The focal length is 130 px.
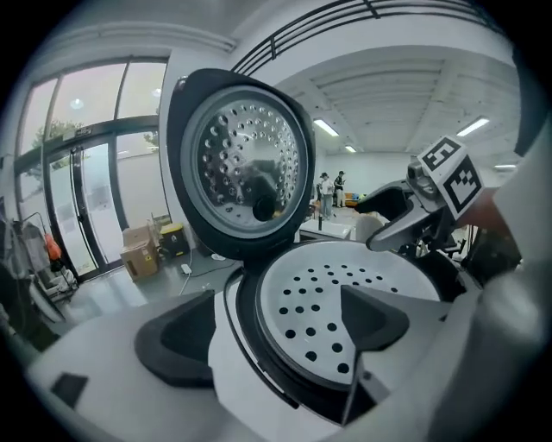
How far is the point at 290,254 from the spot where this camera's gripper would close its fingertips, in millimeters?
96

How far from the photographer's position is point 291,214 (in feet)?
0.820

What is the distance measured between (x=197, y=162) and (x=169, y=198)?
9.434 ft

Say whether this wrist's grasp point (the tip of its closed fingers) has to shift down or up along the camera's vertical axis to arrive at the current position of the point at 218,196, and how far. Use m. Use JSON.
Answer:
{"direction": "up", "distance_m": 0.081}

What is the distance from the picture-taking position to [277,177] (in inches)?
8.32

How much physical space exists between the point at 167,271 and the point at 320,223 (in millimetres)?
2318

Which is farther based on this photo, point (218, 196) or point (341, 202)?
point (341, 202)

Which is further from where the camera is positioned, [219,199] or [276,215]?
[276,215]

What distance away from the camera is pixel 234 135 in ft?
0.478

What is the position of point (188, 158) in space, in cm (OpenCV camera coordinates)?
(-9.3, -6.9, 11.1)

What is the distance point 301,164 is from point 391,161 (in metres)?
6.397

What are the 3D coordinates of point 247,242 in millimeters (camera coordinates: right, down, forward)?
(-45, 26, 187)

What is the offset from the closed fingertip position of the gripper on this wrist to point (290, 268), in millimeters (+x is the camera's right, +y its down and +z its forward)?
(10, 16, 87)

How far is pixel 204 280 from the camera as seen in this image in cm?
147.1

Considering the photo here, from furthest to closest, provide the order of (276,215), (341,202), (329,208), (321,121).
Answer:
(341,202) → (329,208) → (321,121) → (276,215)

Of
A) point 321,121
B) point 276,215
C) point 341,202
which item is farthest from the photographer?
point 341,202

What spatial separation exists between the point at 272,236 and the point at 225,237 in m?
0.080

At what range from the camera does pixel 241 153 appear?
0.156 metres

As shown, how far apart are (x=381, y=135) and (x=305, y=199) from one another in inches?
195.73

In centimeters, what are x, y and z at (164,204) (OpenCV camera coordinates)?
(-230.8, -41.5, 213.0)

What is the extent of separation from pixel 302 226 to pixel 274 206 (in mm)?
1469

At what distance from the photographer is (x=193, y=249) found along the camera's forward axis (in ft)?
7.296

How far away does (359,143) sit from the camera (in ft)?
12.989

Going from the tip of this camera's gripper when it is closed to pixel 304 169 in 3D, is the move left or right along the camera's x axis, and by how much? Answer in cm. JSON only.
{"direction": "right", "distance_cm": 4.4}

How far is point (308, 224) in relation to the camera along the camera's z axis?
174.8cm

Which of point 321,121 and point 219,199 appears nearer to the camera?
point 219,199

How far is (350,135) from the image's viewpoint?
3.355 meters
